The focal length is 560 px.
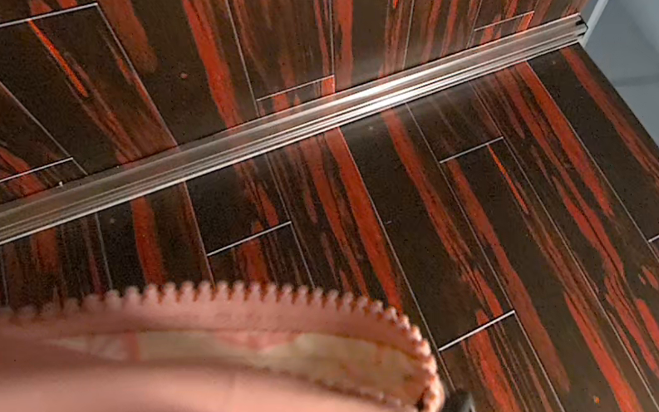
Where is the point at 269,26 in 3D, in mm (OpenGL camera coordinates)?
(-63, 195, -658)

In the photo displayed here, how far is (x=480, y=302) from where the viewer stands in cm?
72.0

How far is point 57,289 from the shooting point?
0.77 m

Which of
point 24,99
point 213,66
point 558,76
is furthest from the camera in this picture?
point 558,76

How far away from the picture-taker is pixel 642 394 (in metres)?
0.66

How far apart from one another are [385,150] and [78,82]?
1.272 ft

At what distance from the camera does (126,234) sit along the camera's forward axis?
2.600ft

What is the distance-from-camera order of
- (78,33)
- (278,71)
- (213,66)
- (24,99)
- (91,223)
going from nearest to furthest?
(78,33)
(24,99)
(213,66)
(278,71)
(91,223)

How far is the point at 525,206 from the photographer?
2.518 ft

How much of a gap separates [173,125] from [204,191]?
0.10 m

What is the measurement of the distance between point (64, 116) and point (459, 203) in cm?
49.0

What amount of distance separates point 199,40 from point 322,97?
0.23 meters

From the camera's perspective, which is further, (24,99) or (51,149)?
(51,149)

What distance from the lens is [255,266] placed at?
763 millimetres

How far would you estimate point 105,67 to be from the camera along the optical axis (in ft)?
2.08

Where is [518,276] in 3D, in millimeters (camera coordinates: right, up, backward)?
(258, -89, -728)

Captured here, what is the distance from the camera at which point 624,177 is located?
30.43 inches

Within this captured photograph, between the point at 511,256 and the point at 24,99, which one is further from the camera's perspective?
the point at 511,256

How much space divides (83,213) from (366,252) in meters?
0.37

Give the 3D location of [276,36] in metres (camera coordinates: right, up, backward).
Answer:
(-0.057, 0.190, -0.677)

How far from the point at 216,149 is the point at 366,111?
219 millimetres

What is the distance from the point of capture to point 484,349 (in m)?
0.70

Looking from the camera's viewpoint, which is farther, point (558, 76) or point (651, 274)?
point (558, 76)
